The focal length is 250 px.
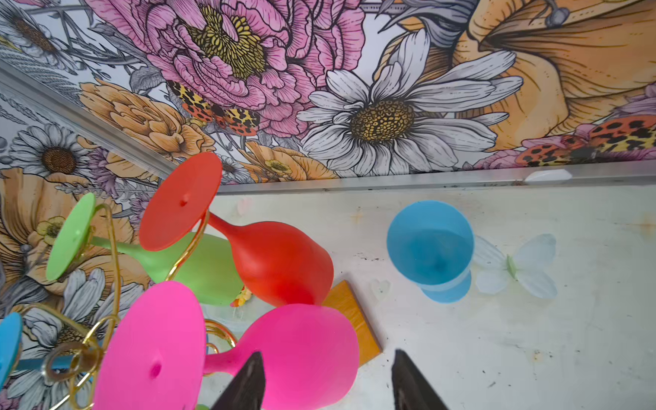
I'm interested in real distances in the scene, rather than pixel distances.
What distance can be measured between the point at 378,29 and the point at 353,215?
0.965 feet

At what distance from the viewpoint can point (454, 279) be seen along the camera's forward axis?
22.4 centimetres

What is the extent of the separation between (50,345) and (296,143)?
66.6 cm

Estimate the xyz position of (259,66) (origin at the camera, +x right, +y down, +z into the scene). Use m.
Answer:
(-0.094, -0.175, 0.352)

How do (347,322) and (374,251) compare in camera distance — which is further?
(374,251)

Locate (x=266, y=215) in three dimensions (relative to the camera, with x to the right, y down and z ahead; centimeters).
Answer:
(-15.0, 2.7, 61.1)

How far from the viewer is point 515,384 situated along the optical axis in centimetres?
29.1

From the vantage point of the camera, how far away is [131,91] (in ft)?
1.54

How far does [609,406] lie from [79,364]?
1.590 ft

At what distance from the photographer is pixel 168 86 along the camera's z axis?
1.429 feet

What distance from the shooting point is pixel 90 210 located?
0.21m

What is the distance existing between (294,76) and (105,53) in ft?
1.00

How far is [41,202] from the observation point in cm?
52.1

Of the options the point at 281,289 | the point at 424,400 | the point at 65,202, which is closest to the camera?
the point at 424,400

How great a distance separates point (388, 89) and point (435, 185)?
0.659 ft

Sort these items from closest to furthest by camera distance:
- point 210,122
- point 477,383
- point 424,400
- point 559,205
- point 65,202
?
1. point 424,400
2. point 477,383
3. point 559,205
4. point 210,122
5. point 65,202

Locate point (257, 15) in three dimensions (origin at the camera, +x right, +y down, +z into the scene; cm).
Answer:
(-7.9, -19.5, 29.2)

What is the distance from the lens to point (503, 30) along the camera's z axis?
24.7cm

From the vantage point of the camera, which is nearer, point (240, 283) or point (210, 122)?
point (240, 283)

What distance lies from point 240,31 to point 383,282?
0.39 m

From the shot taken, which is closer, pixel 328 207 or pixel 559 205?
pixel 559 205

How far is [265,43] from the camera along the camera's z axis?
12.56 inches

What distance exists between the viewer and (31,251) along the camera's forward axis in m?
0.51
